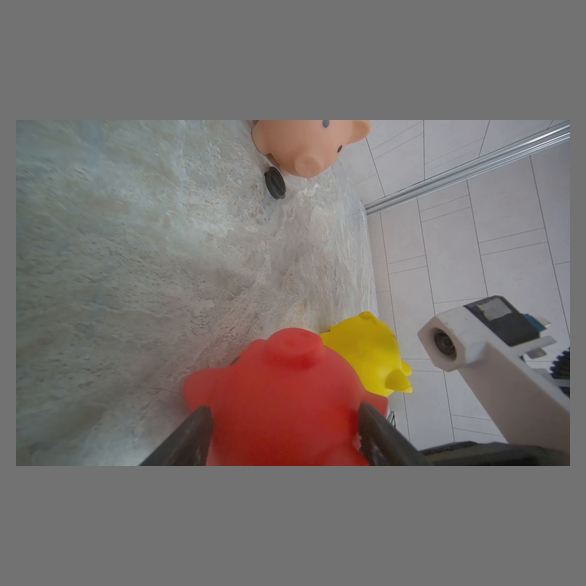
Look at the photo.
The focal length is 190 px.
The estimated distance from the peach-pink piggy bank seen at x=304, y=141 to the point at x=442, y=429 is 0.846 m.
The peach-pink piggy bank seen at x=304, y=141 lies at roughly 0.193 m from the camera.
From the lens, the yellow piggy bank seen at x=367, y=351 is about 0.255 m away.
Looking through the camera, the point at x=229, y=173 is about 0.180 m away.
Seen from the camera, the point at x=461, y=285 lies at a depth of 0.614 m.
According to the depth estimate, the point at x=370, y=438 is 0.080 m from the camera.
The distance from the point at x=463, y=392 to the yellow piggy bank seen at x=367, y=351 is 0.599 m.
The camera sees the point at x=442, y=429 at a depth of 0.623 m.
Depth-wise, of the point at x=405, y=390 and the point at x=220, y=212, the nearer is the point at x=220, y=212.
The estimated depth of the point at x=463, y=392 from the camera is 0.598 m.
